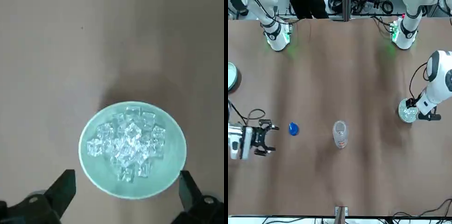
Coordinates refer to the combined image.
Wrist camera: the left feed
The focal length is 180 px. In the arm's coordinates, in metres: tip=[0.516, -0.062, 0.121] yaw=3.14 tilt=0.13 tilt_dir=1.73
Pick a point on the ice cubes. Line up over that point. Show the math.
Ice cubes: pixel (130, 144)
Going straight down, the gripper lands at: (131, 132)
Gap right in the picture: about -0.002 m
Gap up in the picture: about -0.018 m
Picture right, in the arm's axes = (cos(yaw), sin(yaw)) = (cos(3.14), sin(3.14)) = (-1.000, 0.002)
Picture up, in the arm's axes = (-sin(yaw), cos(yaw)) = (-0.002, -1.000)
Move = gap right * picture right + gap up * picture up = -0.002 * (-1.000, 0.002) + (-0.018) * (-0.002, -1.000) = (0.002, 0.018) m
Goal = tip + move = (0.516, -0.062) + (0.002, 0.018) = (0.518, -0.044) m
Length of the move = sqrt(0.002^2 + 0.018^2) = 0.018 m
Lined up to begin with (within 0.02 m)? 0.018 < 0.02, so yes
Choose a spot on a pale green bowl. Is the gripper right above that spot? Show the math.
Pale green bowl: pixel (131, 188)
Going straight down, the gripper lands at: (131, 132)
Gap right in the picture: about -0.002 m
Gap up in the picture: about -0.082 m
Picture right, in the arm's axes = (cos(yaw), sin(yaw)) = (cos(3.14), sin(3.14)) = (-1.000, 0.002)
Picture up, in the arm's axes = (-sin(yaw), cos(yaw)) = (-0.002, -1.000)
Move = gap right * picture right + gap up * picture up = -0.002 * (-1.000, 0.002) + (-0.082) * (-0.002, -1.000) = (0.002, 0.082) m
Goal = tip + move = (0.516, -0.062) + (0.002, 0.082) = (0.518, 0.020) m
Length of the move = sqrt(0.002^2 + 0.082^2) = 0.082 m
Lined up (within 0.02 m)? 0.082 >= 0.02, so no
